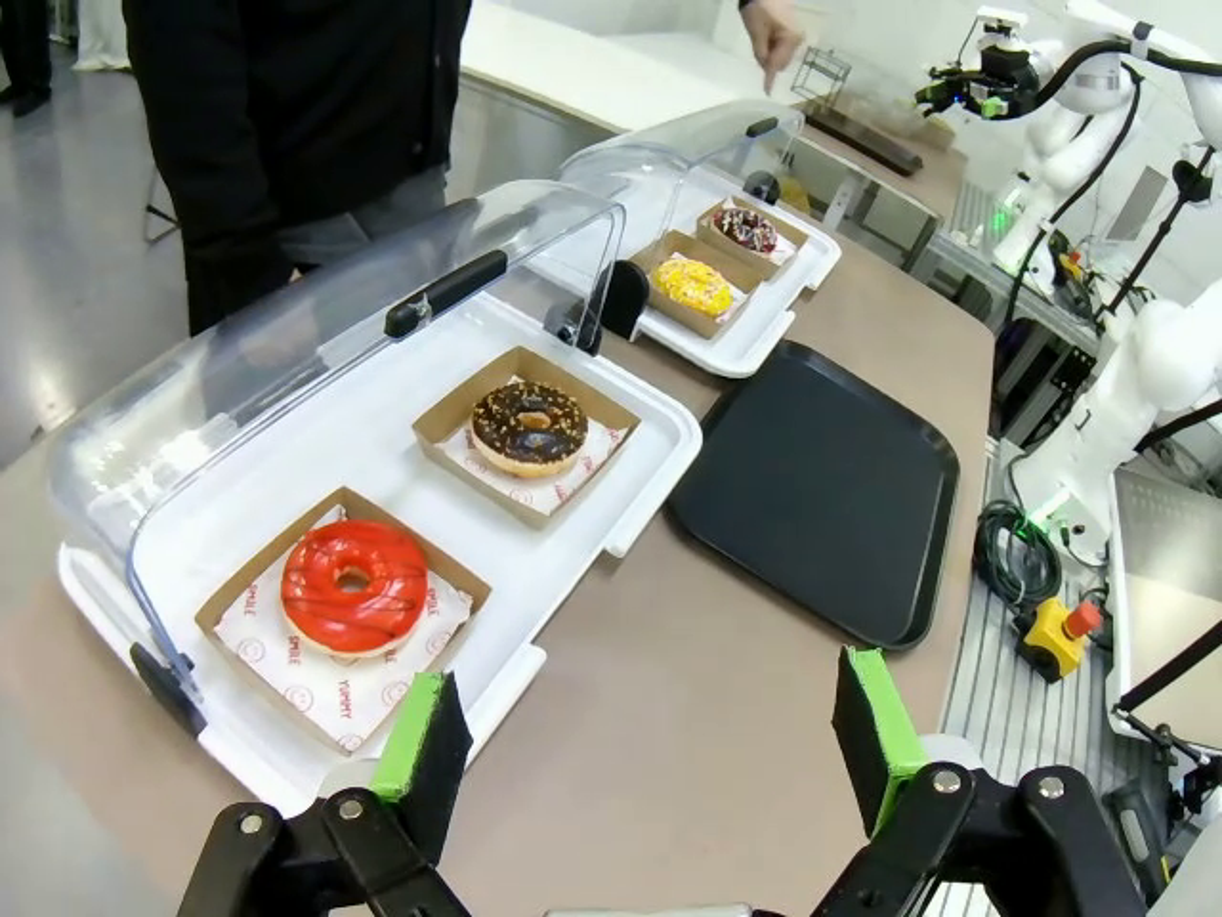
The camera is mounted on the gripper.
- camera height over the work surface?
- 421 mm
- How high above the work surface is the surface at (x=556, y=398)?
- 26 mm
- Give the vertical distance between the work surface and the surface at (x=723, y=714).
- 0 mm
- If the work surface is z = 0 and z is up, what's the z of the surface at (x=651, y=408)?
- 19 mm
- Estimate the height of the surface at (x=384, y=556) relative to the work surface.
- 39 mm
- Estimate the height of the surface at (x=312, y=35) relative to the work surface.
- 241 mm
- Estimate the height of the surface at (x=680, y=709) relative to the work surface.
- 0 mm
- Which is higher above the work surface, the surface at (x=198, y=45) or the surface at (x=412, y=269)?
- The surface at (x=198, y=45)
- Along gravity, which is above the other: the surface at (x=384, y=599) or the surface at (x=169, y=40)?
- The surface at (x=169, y=40)
